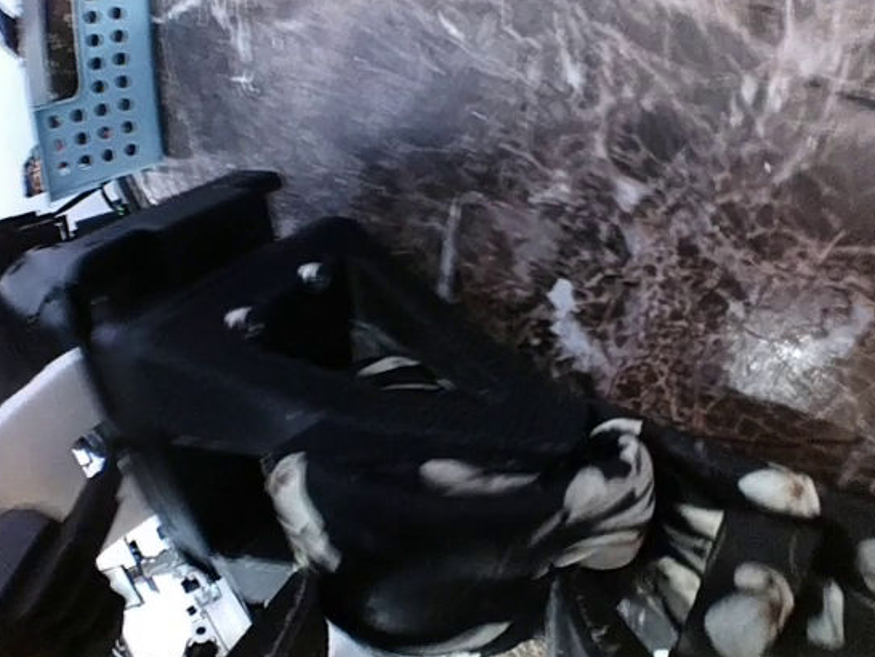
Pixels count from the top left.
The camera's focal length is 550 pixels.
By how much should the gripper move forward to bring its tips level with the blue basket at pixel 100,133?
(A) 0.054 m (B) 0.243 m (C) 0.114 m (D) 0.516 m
B
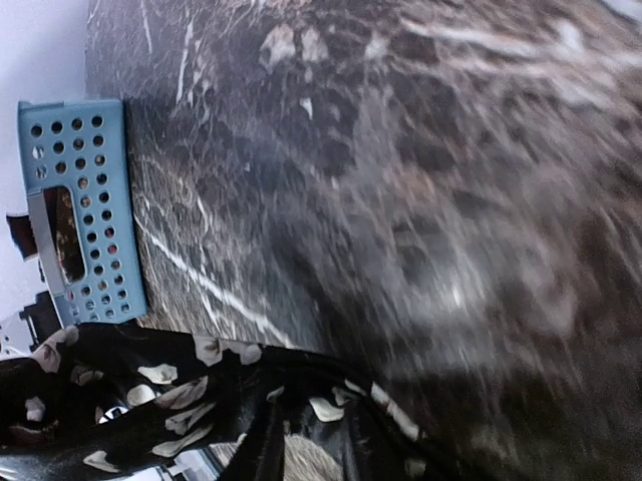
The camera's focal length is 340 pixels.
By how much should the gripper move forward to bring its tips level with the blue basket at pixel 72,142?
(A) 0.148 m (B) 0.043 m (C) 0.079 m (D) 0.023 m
A
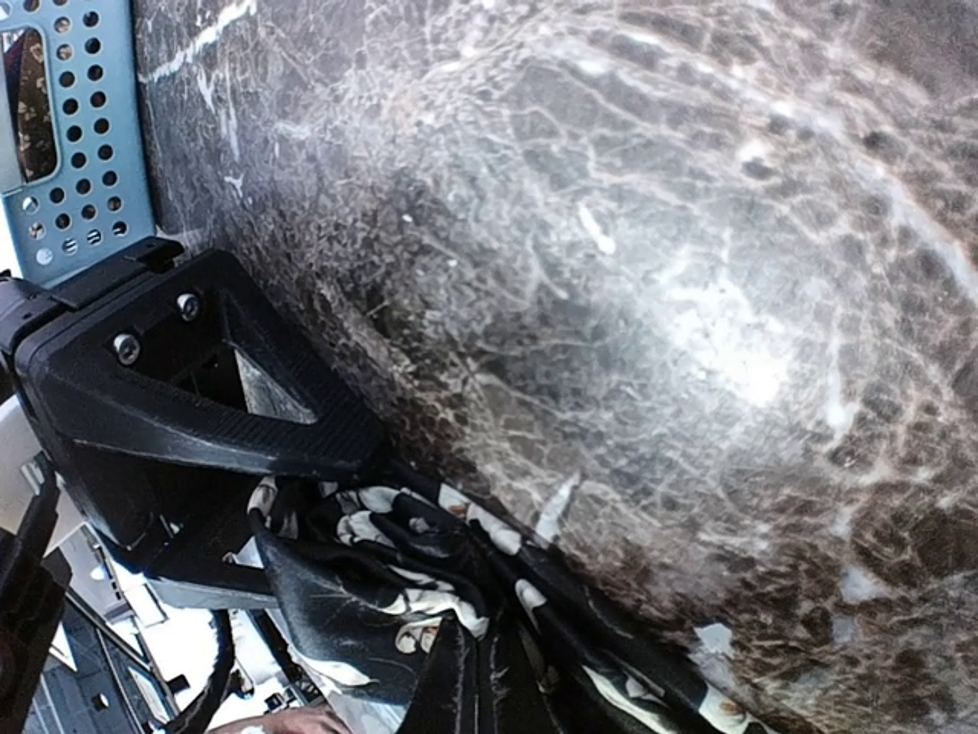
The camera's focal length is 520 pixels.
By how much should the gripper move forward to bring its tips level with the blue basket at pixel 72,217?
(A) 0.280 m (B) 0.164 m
B
